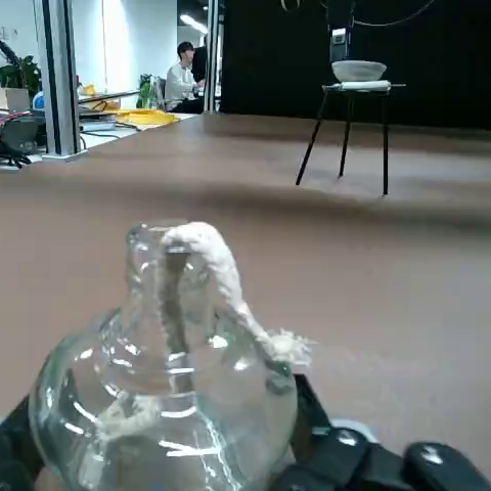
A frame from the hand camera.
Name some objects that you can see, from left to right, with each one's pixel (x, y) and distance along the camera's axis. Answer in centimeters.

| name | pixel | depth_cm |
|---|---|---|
| yellow plastic object | [133, 117] | 126.2 |
| white ceramic bowl | [345, 71] | 48.2 |

